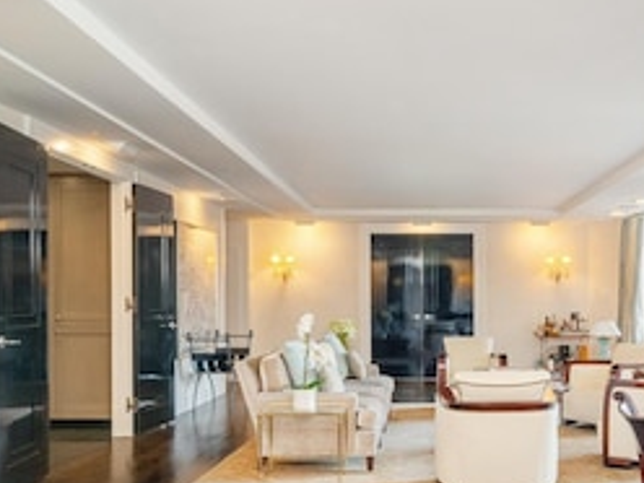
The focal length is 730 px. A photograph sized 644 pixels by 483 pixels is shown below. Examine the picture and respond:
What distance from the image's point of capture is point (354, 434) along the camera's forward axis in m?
5.50

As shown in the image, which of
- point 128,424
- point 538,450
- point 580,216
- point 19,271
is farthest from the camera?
point 580,216

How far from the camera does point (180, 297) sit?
8.97 metres

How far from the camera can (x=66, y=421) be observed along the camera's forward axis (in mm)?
8013

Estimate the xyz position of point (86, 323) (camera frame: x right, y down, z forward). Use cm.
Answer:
(-239, 89, 802)

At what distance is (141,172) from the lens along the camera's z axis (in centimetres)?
796

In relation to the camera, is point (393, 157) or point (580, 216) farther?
point (580, 216)

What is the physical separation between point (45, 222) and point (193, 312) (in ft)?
12.9

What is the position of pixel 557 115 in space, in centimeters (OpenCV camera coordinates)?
(192, -101, 582)

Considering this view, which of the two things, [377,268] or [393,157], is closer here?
[393,157]

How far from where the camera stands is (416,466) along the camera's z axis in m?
5.58

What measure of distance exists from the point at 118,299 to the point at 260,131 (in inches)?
85.0

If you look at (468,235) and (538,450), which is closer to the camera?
(538,450)

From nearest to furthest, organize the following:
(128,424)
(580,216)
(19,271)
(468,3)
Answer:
1. (468,3)
2. (19,271)
3. (128,424)
4. (580,216)

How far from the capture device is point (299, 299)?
12.7 meters

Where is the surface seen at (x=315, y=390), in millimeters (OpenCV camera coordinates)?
(-28, 1139, 5504)

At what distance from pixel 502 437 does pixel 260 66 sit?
282 cm

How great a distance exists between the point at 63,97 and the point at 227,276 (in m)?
7.01

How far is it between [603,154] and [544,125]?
1.45 meters

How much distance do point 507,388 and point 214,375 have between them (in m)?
6.30

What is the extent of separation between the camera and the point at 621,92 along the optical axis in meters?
5.11

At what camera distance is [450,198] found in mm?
10518

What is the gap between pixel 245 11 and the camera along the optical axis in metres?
3.97
